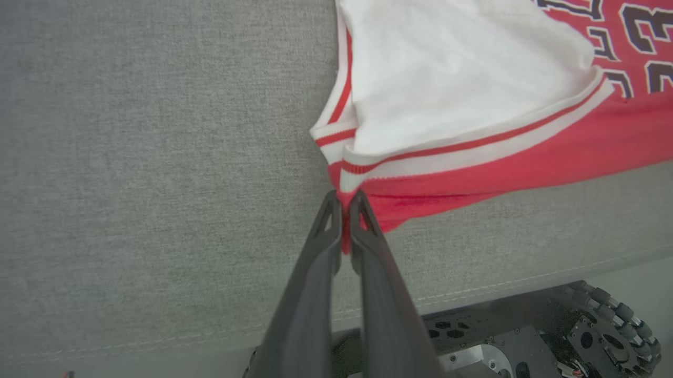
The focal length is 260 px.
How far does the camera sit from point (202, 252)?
0.414 feet

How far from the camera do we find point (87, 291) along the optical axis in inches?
4.67

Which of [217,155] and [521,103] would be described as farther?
[521,103]

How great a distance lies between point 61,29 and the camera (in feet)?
0.38

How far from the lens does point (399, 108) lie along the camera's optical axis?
0.437ft

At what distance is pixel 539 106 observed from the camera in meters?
0.15

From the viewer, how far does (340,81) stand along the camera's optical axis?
5.21 inches

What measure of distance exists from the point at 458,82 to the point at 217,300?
17.3 centimetres

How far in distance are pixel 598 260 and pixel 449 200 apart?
0.439 feet

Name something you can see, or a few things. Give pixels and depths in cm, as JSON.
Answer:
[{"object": "garment", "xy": [473, 79], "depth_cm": 14.2}]

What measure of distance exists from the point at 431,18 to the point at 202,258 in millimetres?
175

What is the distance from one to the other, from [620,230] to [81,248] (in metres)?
0.33

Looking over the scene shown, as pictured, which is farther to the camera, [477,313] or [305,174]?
[477,313]

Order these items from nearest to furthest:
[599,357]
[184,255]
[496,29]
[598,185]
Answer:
1. [184,255]
2. [496,29]
3. [598,185]
4. [599,357]

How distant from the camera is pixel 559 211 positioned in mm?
163

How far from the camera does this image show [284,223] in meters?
0.13

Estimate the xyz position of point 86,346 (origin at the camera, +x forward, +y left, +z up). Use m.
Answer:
(0.121, 0.125, -0.084)

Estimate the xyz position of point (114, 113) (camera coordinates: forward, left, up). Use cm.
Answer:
(11.8, 10.4, 3.2)
